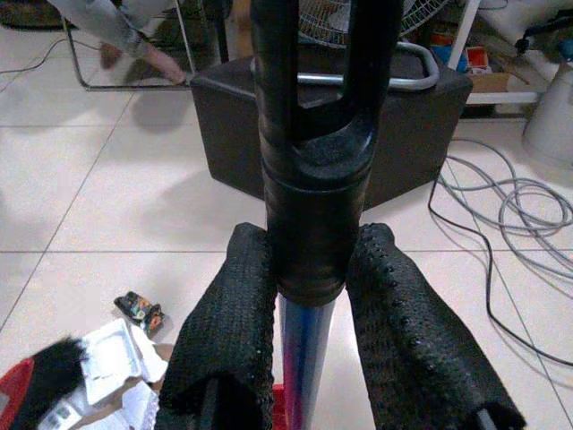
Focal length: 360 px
[request] What is the distance between the camera and the black grip @ 310,197? [cm]
Not visible? Then just say "unknown".
[reply] 7.3 cm, roughly.
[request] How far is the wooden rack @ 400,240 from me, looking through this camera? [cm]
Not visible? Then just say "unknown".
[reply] unknown
[request] What is the depth value of point 64,271? [cm]
[reply] Estimated at 82.8 cm.
